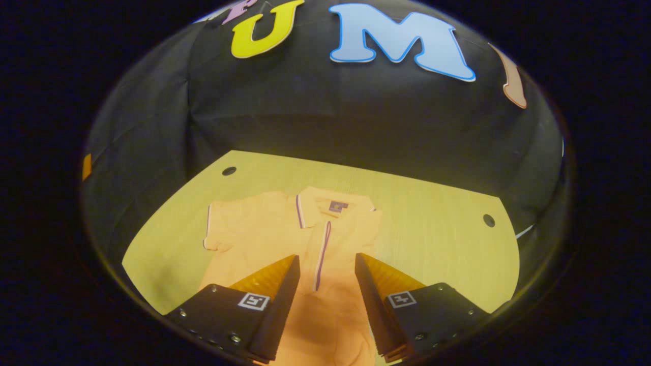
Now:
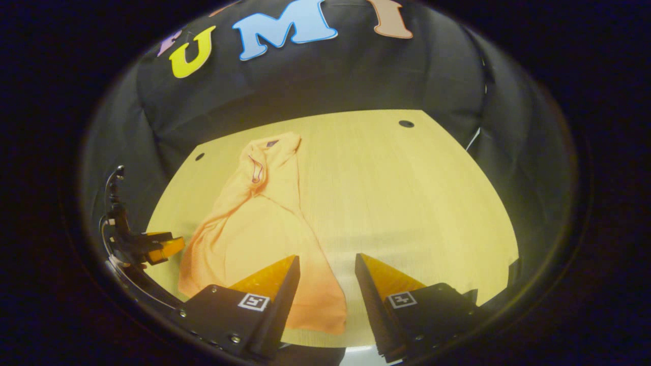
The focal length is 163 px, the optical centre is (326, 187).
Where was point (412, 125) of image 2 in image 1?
[493, 223]
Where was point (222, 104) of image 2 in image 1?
[280, 113]
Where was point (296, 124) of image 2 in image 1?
[373, 179]
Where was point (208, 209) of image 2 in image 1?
hidden
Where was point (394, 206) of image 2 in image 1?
hidden
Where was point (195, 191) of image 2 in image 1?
[206, 236]
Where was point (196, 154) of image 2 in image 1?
[226, 164]
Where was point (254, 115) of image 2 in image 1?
[319, 143]
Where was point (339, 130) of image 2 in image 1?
[430, 215]
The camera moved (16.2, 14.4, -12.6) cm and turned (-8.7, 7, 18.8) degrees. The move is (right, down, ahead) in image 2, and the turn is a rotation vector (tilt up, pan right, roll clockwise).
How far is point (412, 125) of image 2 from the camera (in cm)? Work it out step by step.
Match in image 1: (493, 223)
Lens distortion: too large to triangulate
Estimated depth ≈ 43.6 cm
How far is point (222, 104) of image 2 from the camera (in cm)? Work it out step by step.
Match in image 1: (280, 113)
Lens distortion: too large to triangulate
Estimated depth ≈ 48.1 cm
